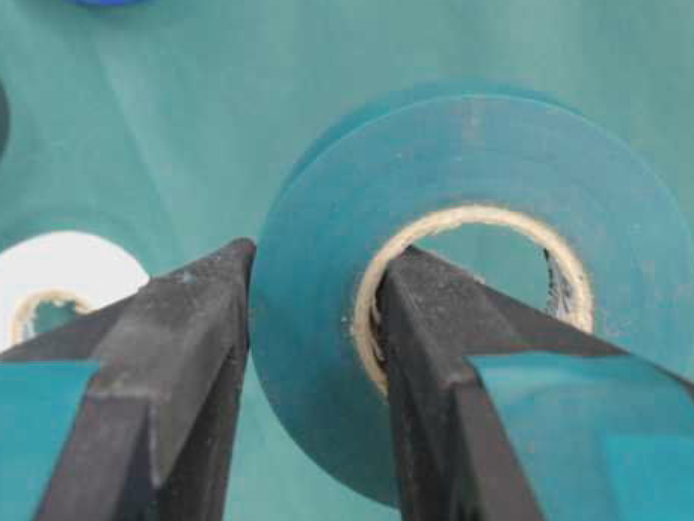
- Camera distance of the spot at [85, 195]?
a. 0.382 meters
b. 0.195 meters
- a. 0.382 meters
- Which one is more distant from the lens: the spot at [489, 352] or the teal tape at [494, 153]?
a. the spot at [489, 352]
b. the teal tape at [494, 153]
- b. the teal tape at [494, 153]
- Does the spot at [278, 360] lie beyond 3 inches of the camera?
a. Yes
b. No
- a. Yes
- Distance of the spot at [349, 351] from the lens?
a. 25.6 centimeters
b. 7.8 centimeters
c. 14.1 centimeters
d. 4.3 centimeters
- c. 14.1 centimeters
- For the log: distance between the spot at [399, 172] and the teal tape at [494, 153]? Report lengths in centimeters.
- 1.3 centimeters.
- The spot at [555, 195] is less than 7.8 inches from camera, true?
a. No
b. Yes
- b. Yes
